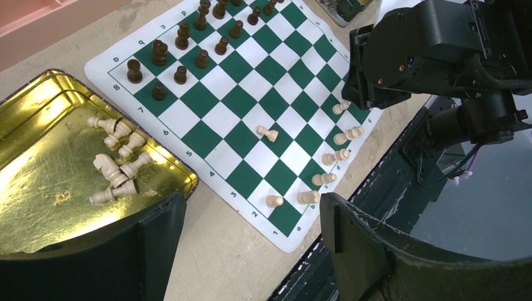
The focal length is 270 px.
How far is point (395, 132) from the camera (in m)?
0.48
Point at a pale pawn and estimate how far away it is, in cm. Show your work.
Pixel: (95, 122)
Opposite edges: (87, 119), (115, 127)
Span in pixels = sqrt((115 - 87)^2 + (127 - 119)^2) = 29 px
Physical span: about 3.0 cm
Distance = focal length * physical span / span in pixels = 270 * 3.0 / 29 = 27.9 cm
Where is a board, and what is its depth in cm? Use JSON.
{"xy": [270, 84], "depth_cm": 38.8}
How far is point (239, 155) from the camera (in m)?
0.35
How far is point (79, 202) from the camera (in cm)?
26.8
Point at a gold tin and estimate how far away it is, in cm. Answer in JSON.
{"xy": [50, 144], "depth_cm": 26.9}
